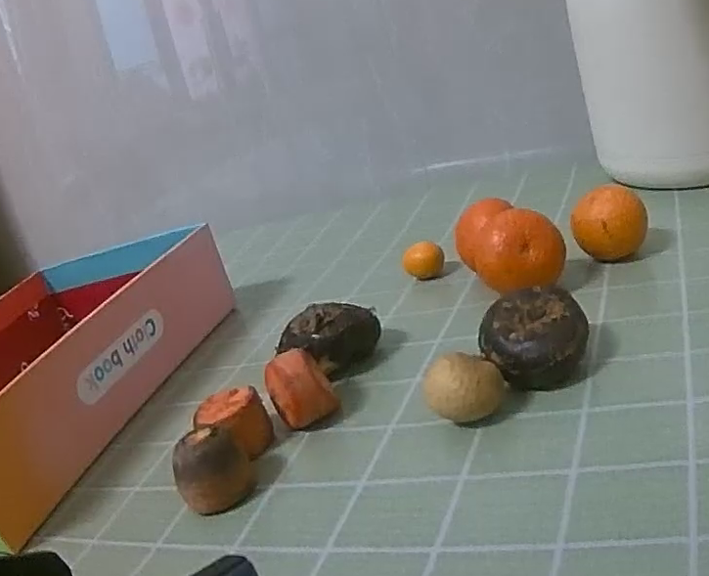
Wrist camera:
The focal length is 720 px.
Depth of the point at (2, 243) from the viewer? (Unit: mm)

Around 864 millimeters.

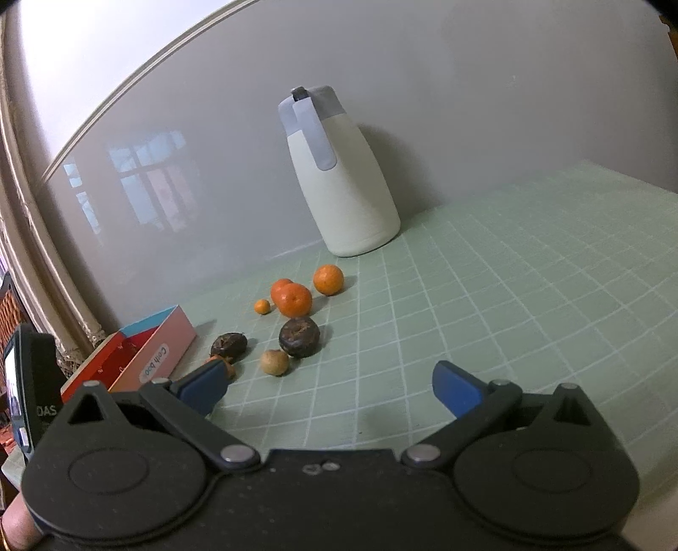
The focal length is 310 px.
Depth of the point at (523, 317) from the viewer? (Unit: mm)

Around 211 millimeters.

